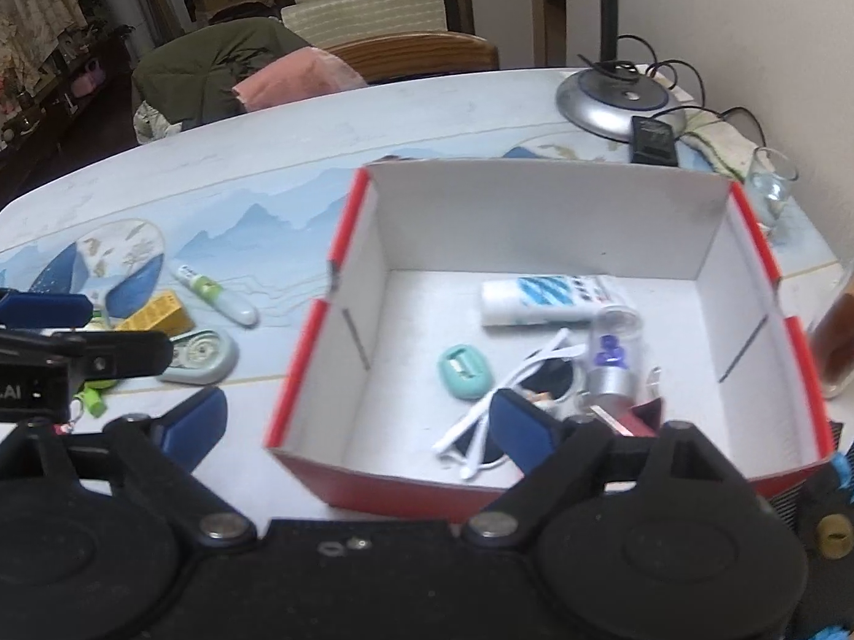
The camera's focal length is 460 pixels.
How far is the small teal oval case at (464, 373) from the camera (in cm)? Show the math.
True span ~ 3.3 cm
Edge pixels: (443, 383), (487, 363)
Span in pixels = sqrt((487 - 443)**2 + (383 - 363)**2) = 48 px
Distance = focal length * true span / span in pixels = 460 * 3.3 / 48 = 31.6 cm
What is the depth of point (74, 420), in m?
0.35
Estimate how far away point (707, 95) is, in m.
0.52
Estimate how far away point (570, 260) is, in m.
0.34
